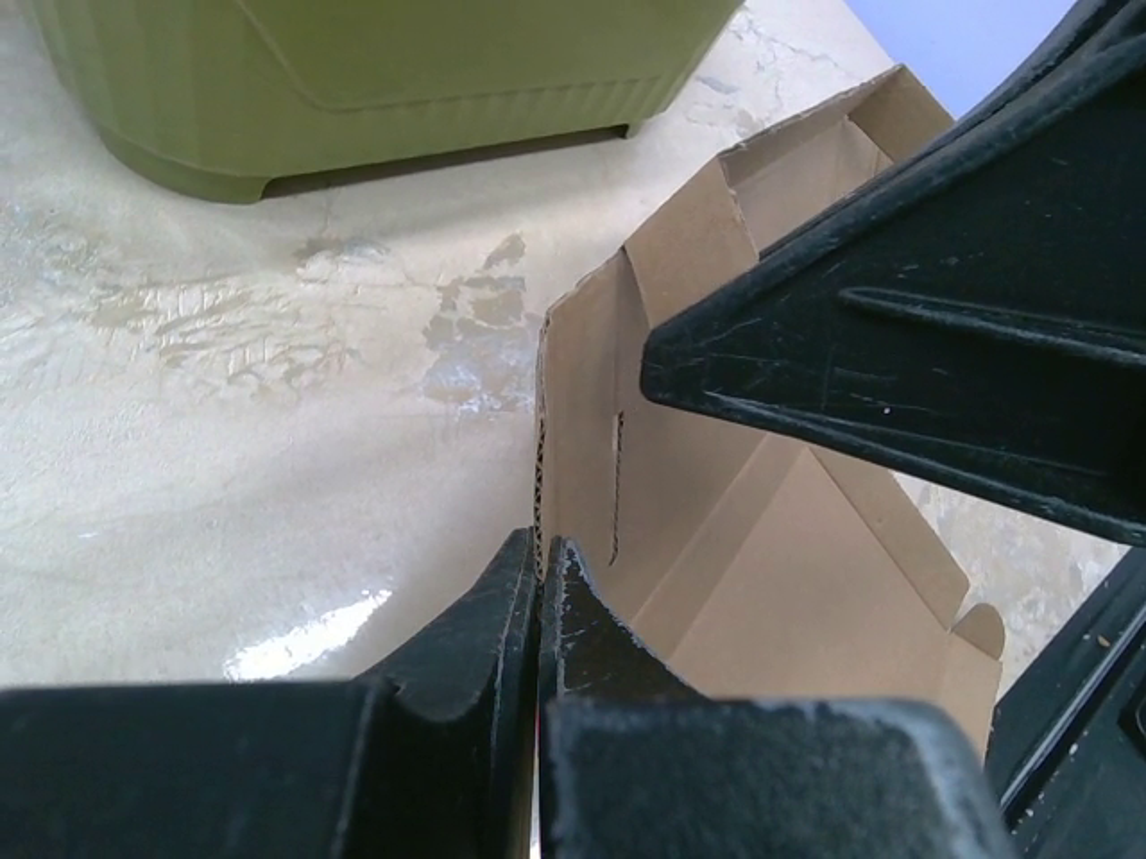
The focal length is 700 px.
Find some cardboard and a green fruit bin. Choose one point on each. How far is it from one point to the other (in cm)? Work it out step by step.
Cardboard: pixel (770, 562), depth ≈ 32.8 cm
Green fruit bin: pixel (221, 97), depth ≈ 25.2 cm
Difference in the image plane ≈ 28.6 cm
Depth difference = 32.8 - 25.2 = 7.6 cm
Total distance = √(difference in the image plane² + depth difference²) = √(28.6² + 7.6²) = 29.6 cm
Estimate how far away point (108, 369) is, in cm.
25.8
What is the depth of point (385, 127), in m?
0.308
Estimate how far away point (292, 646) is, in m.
0.242
